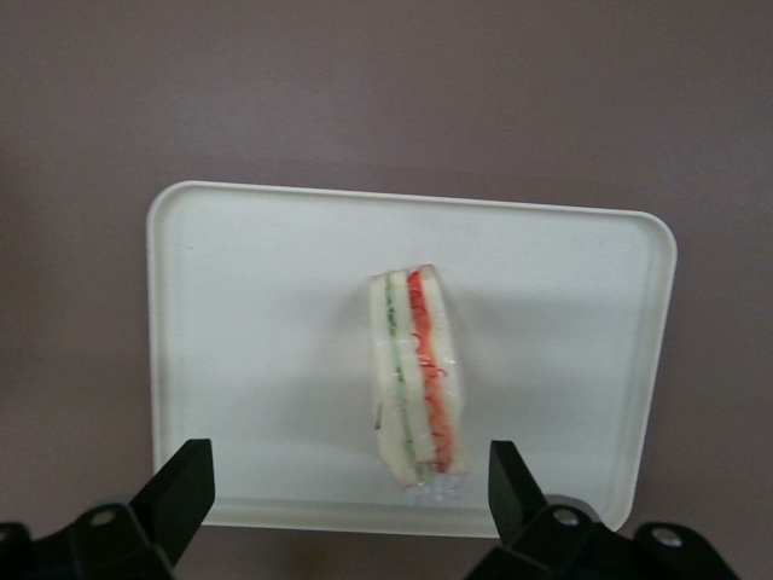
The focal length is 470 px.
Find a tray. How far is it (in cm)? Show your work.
Location: (261, 271)
Edge pixels: (151, 349), (653, 382)
Apparent size = sqrt((653 - 151)**2 + (382 - 349)**2) = 503 px
Physical size ~ 38.7 cm
Depth = focal length * physical size / apparent size = 470 * 38.7 / 503 = 36.2 cm
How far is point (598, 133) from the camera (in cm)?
33.2
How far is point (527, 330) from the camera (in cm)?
35.6
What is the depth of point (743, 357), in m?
0.364
